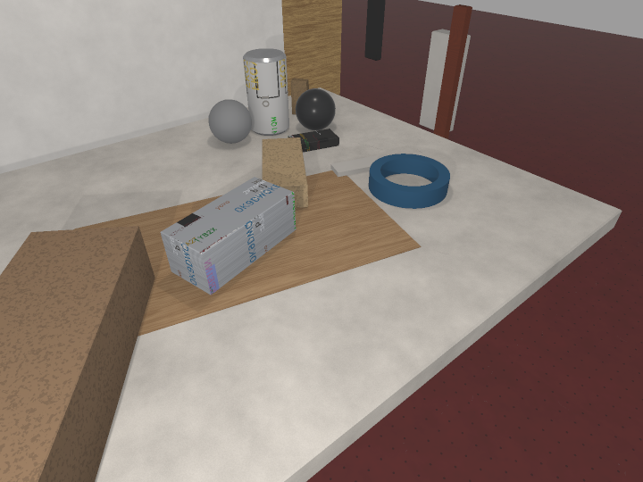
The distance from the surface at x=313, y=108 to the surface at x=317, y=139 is 5.6 centimetres.
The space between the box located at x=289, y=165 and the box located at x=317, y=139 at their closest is 1.6 centimetres.
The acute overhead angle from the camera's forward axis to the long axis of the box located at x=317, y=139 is 68°.
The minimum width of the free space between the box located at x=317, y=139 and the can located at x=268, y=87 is 3.7 centimetres.
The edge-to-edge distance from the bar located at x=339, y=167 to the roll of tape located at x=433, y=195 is 0.7 centimetres.
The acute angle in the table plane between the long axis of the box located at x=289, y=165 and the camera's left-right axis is 84°.
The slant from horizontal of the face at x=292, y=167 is 0°.
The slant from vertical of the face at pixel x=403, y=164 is 0°.
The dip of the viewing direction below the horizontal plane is 37°.
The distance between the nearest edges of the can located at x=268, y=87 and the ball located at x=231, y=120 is 0.9 centimetres.
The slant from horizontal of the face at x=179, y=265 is 90°.
